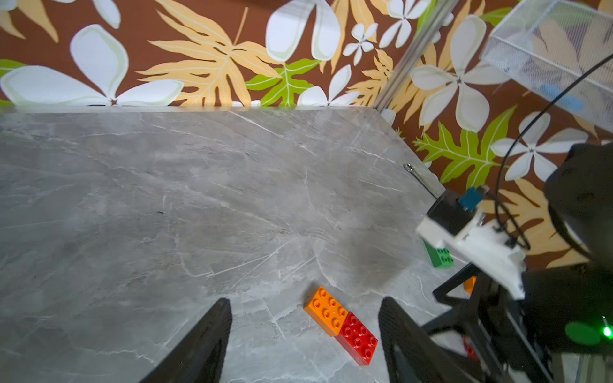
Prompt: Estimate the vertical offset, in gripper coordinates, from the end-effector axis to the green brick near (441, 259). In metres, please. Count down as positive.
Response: 0.206

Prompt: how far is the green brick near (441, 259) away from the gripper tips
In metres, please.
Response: 0.409

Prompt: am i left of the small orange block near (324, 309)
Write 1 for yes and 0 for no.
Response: 1

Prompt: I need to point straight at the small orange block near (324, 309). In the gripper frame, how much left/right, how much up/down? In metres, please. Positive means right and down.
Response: (0.025, 0.166)

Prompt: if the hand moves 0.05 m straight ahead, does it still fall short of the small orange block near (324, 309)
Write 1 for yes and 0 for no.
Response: 1

